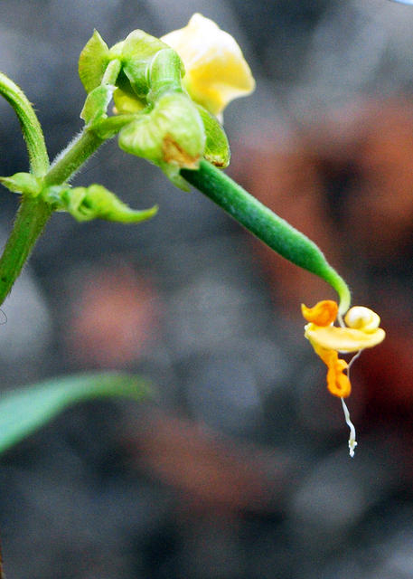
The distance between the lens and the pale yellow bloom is 18.9cm.
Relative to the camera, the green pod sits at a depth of 15.9cm.
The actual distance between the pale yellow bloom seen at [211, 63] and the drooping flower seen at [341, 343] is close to 5.3cm.
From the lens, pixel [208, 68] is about 18.9cm away.
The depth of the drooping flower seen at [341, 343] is 16.6cm.
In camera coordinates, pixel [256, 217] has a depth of 15.8cm.
